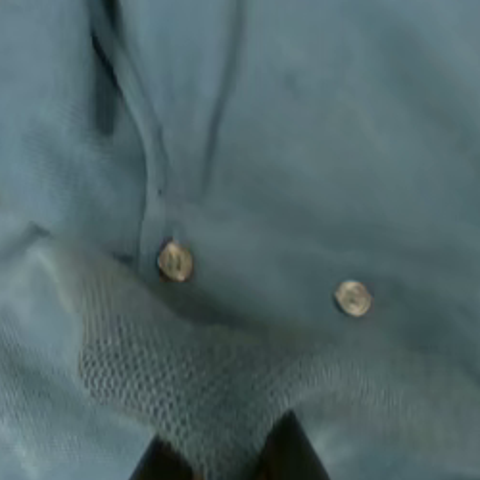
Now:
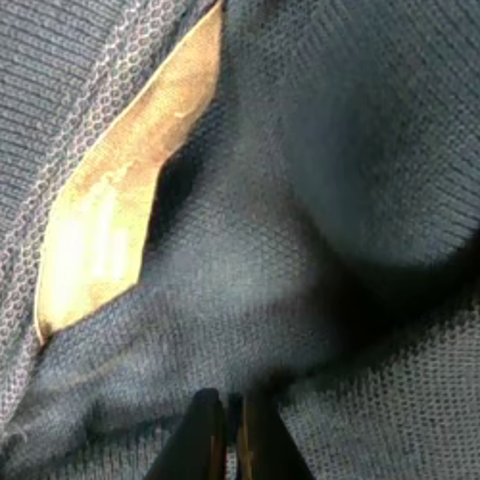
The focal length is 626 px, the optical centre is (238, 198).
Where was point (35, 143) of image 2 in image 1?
out of view
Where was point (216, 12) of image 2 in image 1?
out of view
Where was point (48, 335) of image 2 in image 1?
out of view
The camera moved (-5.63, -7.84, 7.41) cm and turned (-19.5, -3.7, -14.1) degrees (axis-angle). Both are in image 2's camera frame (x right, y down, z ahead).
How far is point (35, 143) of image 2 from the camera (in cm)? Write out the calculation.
In image 1: out of view, so can't triangulate
Depth by eye ≈ 8.2 cm
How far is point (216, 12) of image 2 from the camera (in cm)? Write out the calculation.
In image 1: out of view, so can't triangulate
Depth by eye ≈ 8.1 cm
